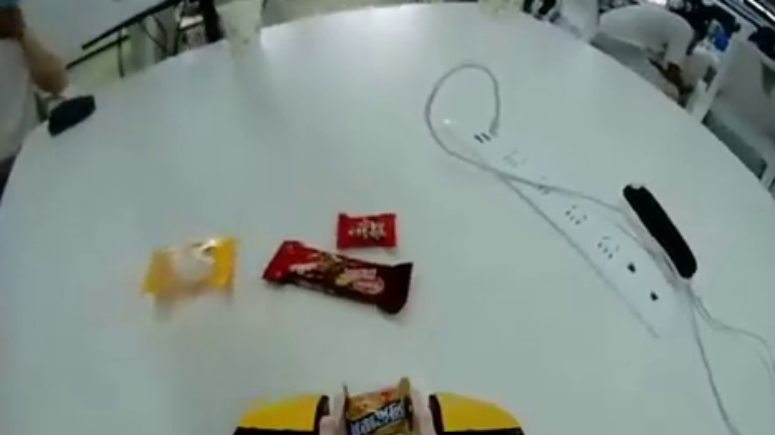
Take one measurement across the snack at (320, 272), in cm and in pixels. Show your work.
Actual size ≈ 9.5 cm
Opposite edges: (271, 262), (407, 290)
Apparent size = √((407 - 271)² + (290 - 262)²) = 139 px
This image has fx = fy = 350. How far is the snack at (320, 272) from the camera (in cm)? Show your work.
Depth = focal length · actual size / apparent size = 350 · 9.5 / 139 = 23.9 cm
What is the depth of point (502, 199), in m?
0.292
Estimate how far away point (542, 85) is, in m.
0.456
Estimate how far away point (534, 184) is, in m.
0.308
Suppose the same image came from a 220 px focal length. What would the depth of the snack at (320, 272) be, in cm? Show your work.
Depth = focal length · actual size / apparent size = 220 · 9.5 / 139 = 15.0 cm
